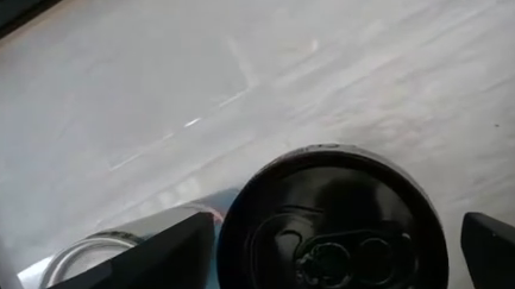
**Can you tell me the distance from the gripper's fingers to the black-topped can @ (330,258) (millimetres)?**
19

